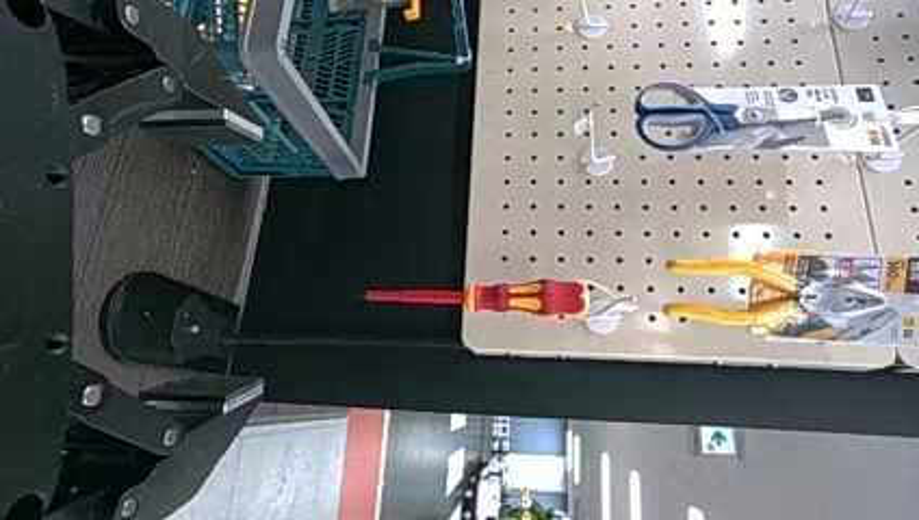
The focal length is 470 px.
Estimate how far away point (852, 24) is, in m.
0.520
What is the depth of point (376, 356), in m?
0.519
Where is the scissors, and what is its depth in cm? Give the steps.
Position in the image: (690, 118)
Endpoints: (638, 117), (818, 117)
Size in pixels = 818 - 638 = 180 px
True size ≈ 15.3 cm
Depth = focal length · true size / size in pixels = 470 · 15.3 / 180 = 40.0 cm
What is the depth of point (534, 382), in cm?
49.7
